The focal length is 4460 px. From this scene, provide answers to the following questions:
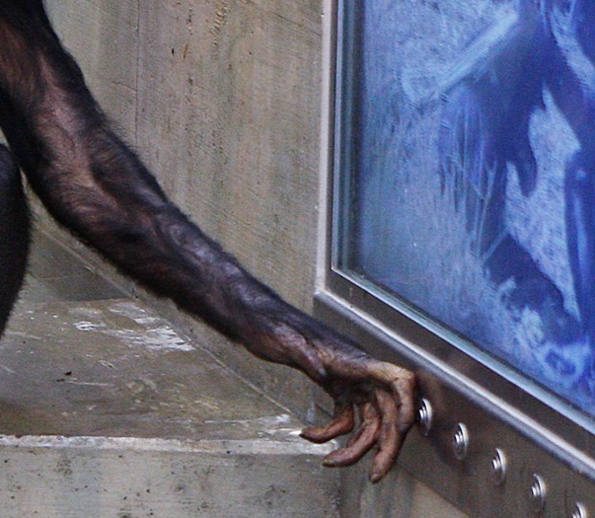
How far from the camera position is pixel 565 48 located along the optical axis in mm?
6588

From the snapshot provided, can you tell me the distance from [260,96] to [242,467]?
816 mm

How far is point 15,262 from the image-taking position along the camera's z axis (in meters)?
8.12

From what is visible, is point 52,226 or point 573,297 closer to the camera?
point 573,297

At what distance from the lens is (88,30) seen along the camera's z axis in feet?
35.2

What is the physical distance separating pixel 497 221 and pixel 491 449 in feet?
1.22

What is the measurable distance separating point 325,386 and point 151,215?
0.75 metres

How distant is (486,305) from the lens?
7.20 metres

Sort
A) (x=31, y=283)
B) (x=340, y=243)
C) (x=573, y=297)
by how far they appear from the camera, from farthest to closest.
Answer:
(x=31, y=283), (x=340, y=243), (x=573, y=297)

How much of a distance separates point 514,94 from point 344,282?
45.8 inches

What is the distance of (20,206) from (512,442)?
5.15 feet

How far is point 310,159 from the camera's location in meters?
8.17

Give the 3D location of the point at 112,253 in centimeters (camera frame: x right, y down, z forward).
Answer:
(-33, -1, 810)

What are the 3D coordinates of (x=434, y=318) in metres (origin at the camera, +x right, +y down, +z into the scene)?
(0.23, 0.10, 7.54)

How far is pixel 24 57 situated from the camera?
8.27 metres

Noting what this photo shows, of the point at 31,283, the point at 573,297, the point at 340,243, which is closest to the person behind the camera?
the point at 573,297

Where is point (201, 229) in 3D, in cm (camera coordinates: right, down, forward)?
(-19, -6, 872)

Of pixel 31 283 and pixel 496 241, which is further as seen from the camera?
pixel 31 283

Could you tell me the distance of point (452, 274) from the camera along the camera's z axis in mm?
7409

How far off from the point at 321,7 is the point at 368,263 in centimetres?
47

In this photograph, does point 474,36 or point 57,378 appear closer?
point 474,36

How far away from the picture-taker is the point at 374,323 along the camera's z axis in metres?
7.76

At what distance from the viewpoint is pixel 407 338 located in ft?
24.9
